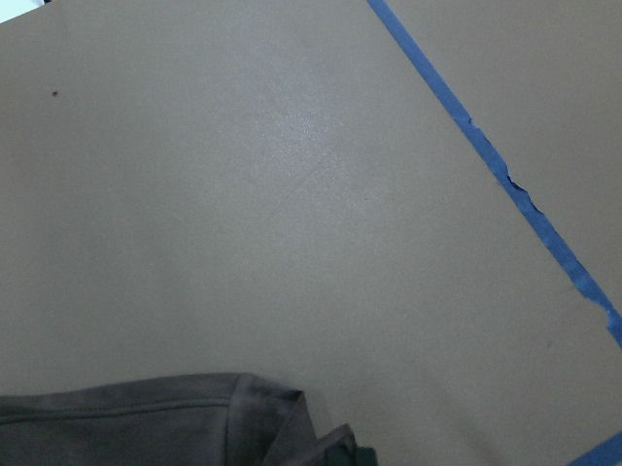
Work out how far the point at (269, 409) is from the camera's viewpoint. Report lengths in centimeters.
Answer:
Roughly 21.9 centimeters.
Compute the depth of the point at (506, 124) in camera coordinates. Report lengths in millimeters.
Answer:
That's 266 millimeters.
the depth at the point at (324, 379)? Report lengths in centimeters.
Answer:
The point at (324, 379) sits about 22.3 centimeters away.
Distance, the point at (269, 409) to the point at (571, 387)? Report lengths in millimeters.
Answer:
They're about 146 millimeters apart.
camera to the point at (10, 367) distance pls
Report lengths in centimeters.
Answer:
23.4 centimeters.
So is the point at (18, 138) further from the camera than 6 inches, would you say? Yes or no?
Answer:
Yes
